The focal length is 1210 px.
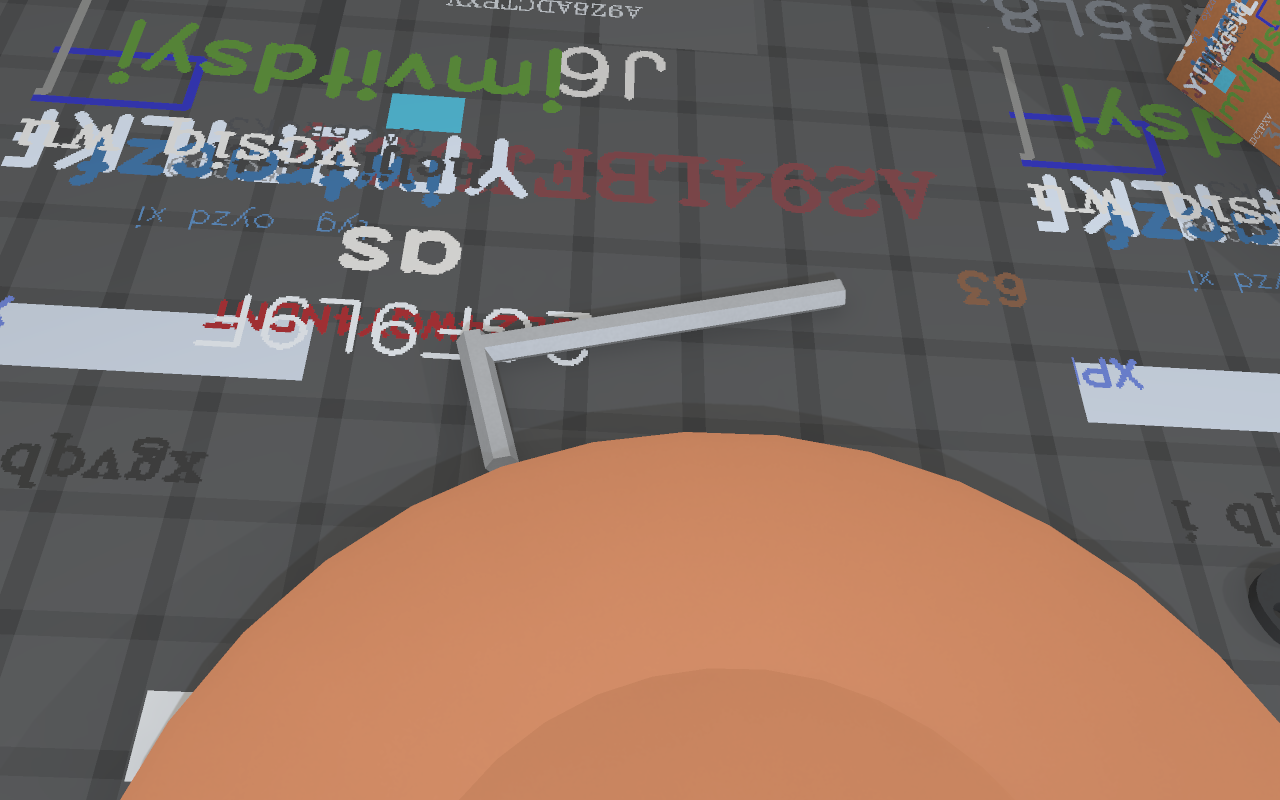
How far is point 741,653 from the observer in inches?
8.70

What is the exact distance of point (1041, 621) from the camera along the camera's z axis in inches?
8.74

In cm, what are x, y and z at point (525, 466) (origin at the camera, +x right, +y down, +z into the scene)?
(-2.2, 1.3, 23.0)

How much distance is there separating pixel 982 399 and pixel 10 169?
23.1 centimetres

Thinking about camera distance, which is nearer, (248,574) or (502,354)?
(248,574)

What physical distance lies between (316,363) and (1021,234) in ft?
0.562

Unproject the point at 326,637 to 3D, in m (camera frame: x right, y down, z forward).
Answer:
(-0.054, 0.041, 0.208)

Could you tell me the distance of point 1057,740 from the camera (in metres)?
0.212

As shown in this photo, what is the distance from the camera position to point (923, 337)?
0.903 feet

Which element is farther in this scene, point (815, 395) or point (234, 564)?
point (815, 395)

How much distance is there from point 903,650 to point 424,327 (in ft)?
0.402

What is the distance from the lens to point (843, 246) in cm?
29.0

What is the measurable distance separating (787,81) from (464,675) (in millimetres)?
189

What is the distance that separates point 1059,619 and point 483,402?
11.9cm

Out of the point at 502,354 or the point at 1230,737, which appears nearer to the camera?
the point at 1230,737

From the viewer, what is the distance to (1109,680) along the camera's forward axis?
0.216m

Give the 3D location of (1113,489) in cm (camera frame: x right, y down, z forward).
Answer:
(10.0, 1.9, 25.5)

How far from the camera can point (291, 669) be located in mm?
204

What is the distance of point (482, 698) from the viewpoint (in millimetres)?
209

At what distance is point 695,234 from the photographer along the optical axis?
0.289m
